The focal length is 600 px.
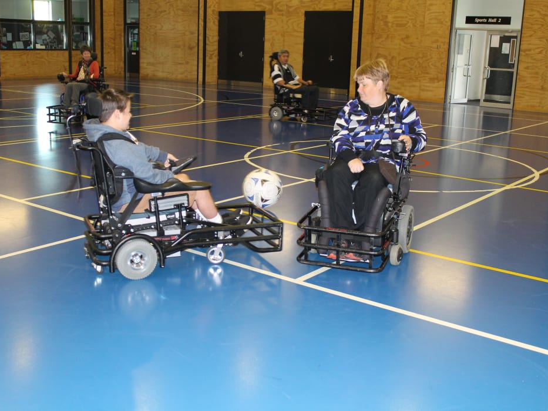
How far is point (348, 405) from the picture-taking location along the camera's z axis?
9.73 feet

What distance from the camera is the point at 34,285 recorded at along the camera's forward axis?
13.9 ft

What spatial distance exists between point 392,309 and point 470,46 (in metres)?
17.8

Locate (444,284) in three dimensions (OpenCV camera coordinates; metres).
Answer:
(1.27, 0.59, 4.54)

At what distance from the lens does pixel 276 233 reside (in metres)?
4.89

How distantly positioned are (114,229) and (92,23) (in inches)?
961

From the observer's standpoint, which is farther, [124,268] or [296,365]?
[124,268]

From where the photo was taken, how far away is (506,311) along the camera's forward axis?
4096 millimetres

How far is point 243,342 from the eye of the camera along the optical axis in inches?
139

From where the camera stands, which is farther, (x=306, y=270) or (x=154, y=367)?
(x=306, y=270)

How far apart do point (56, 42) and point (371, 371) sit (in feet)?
82.5

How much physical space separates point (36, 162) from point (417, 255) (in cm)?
565

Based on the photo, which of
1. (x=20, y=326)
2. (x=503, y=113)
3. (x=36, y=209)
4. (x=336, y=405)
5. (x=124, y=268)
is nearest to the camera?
(x=336, y=405)

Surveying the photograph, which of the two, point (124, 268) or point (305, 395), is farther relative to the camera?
point (124, 268)

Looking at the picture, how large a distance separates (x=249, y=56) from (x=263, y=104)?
737 cm

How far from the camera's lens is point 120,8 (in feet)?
89.8

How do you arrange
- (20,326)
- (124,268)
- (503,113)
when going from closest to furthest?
1. (20,326)
2. (124,268)
3. (503,113)

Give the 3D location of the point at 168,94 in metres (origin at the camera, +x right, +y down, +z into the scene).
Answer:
(-3.39, -3.59, 19.35)

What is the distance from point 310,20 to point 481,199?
16.5 meters

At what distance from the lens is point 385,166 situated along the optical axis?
477cm

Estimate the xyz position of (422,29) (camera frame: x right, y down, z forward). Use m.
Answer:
(4.83, -5.76, 19.78)

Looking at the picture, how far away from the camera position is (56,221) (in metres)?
5.73

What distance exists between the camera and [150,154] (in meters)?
4.69
